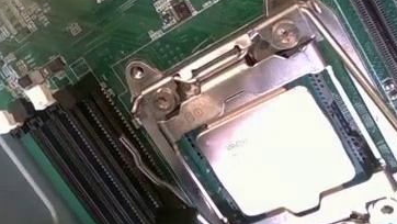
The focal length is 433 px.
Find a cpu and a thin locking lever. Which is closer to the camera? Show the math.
Cpu: at (287, 150), depth ≈ 14.3 cm
Thin locking lever: at (150, 174), depth ≈ 16.9 cm
Compare the depths: 14.3 < 16.9
Closer: cpu
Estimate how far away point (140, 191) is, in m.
0.17
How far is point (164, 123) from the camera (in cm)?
15.3
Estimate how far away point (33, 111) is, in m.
0.15
